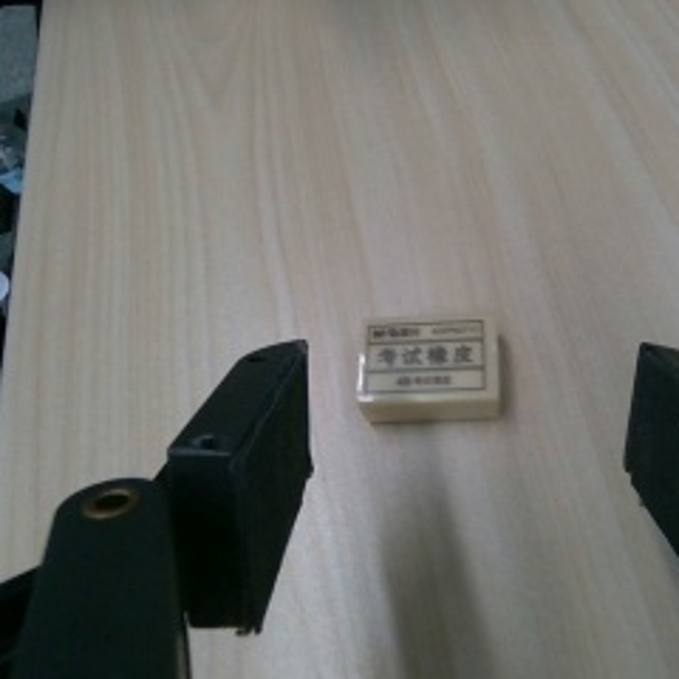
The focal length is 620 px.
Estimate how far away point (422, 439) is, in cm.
14.6
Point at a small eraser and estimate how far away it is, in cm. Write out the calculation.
Position in the image: (428, 380)
Edge pixels: (360, 369), (496, 369)
Size in pixels = 496 - 360 = 136 px
True size ≈ 3.1 cm
Distance from the camera = focal length · true size / size in pixels = 620 · 3.1 / 136 = 14.1 cm
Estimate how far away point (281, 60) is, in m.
0.213
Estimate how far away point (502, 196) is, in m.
0.174
